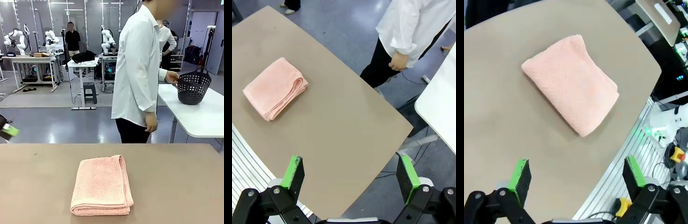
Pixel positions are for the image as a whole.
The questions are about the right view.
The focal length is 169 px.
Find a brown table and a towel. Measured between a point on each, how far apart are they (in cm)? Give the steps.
Brown table: pixel (475, 117), depth ≈ 34.6 cm
Towel: pixel (570, 82), depth ≈ 44.7 cm
Difference in the image plane ≈ 23.8 cm
Depth difference = 44.7 - 34.6 = 10.1 cm
Straight-line distance = √(difference in the image plane² + depth difference²) = √(23.8² + 10.1²) = 25.9 cm
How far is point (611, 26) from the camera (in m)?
0.722
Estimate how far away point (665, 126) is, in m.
0.795
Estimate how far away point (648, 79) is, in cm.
75.1
